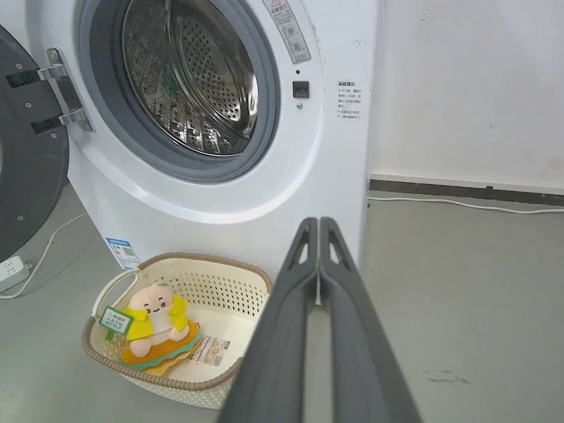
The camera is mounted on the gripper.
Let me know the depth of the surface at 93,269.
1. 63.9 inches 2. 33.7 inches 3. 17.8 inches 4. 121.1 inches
2.
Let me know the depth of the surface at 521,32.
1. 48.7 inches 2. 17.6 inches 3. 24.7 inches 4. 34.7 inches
3.
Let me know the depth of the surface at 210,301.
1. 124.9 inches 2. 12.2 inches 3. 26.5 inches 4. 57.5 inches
3.
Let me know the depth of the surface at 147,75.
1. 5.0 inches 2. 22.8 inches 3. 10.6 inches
2.
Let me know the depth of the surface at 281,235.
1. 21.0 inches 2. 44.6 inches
1.
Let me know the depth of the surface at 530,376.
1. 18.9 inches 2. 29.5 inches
1.
